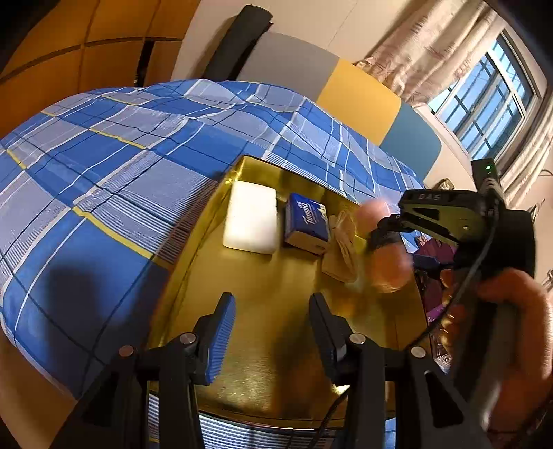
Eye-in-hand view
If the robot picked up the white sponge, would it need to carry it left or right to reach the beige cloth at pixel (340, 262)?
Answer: Right.
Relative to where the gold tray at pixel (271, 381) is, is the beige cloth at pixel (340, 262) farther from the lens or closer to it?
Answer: Farther.
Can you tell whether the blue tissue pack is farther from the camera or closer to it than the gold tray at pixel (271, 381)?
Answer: Farther.
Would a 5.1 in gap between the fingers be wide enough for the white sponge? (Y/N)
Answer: Y.
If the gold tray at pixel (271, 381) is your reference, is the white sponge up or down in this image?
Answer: Up.
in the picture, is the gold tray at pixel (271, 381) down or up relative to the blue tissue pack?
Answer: Down.
